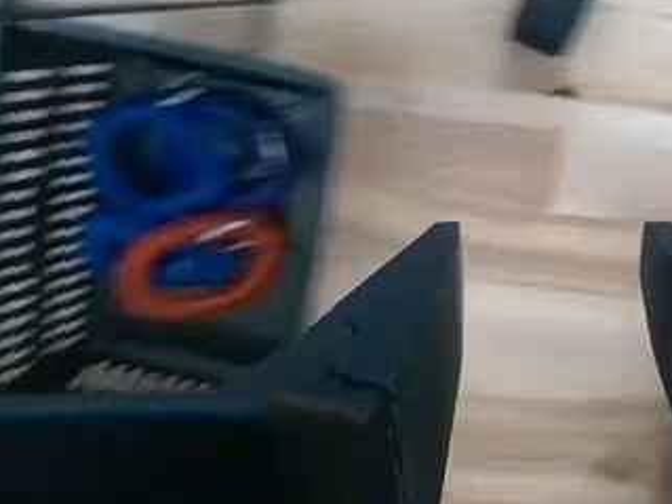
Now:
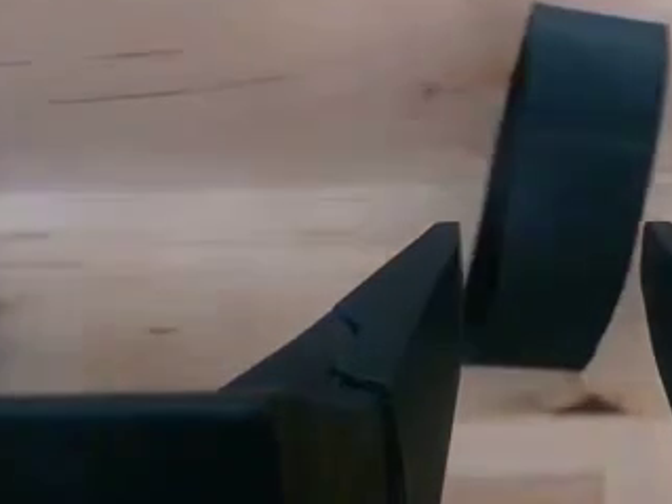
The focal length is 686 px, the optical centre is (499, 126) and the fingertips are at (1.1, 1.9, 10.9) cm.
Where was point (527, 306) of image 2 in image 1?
[539, 35]
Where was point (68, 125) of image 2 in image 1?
out of view
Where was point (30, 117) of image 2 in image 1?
out of view
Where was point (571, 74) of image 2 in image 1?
out of view
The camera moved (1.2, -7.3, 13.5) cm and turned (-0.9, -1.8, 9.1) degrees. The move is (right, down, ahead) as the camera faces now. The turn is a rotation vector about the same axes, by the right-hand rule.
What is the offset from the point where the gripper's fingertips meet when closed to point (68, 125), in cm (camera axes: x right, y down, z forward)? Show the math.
Same point in image 1: out of view, so can't triangulate
Depth ~ 11.6 cm
Right of the camera = (x - centre x) * depth / focal length = (68 - 499) * 11.6 / 686 = -7.3 cm
Down from the camera = (y - centre y) * depth / focal length = (125 - 126) * 11.6 / 686 = 0.0 cm
From the fingertips = (right, down, depth) - fingertips = (-7.3, 0.0, 11.6) - (1.1, 1.9, 10.9) = (-8.4, -1.9, 0.7) cm
Would the fingertips close on that exact spot? no
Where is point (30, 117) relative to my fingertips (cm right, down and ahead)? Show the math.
Same point in image 1: out of view, so can't triangulate
Depth ~ 11.6 cm
Right of the camera = (x - centre x) * depth / focal length = (30 - 499) * 11.6 / 686 = -7.9 cm
Down from the camera = (y - centre y) * depth / focal length = (117 - 126) * 11.6 / 686 = -0.2 cm
From the fingertips = (right, down, depth) - fingertips = (-7.9, -0.2, 11.6) - (1.1, 1.9, 10.9) = (-9.0, -2.1, 0.7) cm
Would the fingertips close on that exact spot? no
